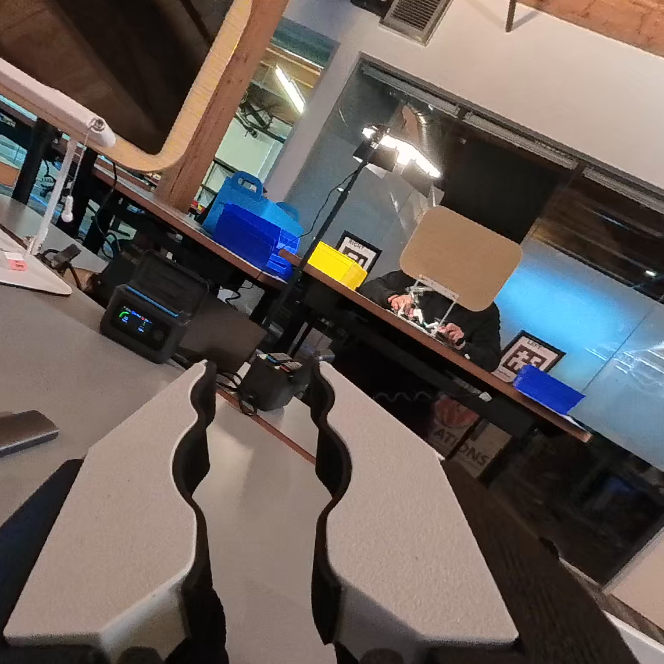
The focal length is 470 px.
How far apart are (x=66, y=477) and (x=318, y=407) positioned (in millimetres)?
62

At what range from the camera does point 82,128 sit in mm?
443

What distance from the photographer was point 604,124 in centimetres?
369.8

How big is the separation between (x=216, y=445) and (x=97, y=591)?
314 millimetres

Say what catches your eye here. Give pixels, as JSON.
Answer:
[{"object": "person", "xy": [448, 327]}]

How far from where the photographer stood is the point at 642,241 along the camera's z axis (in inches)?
144.83

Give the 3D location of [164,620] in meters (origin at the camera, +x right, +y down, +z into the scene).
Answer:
(-0.025, 0.043, 0.060)

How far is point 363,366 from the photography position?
1.839 m

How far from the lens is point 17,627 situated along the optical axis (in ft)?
0.172

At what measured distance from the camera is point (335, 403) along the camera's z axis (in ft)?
0.365

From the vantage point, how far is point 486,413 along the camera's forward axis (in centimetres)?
164.2

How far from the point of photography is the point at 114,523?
7.1 cm

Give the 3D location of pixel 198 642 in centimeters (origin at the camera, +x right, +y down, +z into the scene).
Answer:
(-5.7, 13.5, 17.5)
